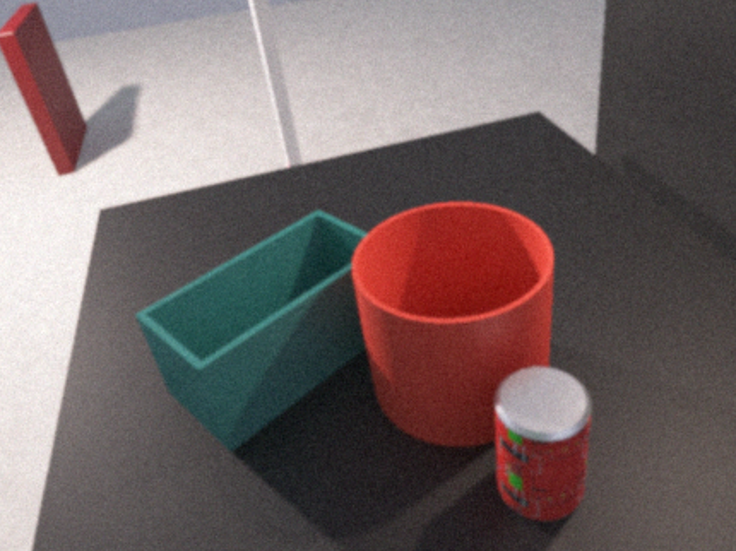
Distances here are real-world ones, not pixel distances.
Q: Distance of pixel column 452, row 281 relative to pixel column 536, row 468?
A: 26.3 cm
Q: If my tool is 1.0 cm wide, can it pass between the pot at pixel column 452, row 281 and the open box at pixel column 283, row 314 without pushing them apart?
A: yes
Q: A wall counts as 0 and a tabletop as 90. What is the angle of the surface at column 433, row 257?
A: 1 degree
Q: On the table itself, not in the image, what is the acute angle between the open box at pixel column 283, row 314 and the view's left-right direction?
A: 43 degrees
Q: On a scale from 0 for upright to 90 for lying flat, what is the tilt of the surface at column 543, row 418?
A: 90 degrees
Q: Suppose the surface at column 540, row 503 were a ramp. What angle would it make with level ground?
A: 90 degrees
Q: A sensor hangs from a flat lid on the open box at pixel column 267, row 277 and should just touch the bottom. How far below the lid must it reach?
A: 10.4 cm
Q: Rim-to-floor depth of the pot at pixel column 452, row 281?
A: 15.2 cm
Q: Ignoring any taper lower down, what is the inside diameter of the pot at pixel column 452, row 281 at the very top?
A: 17.5 cm
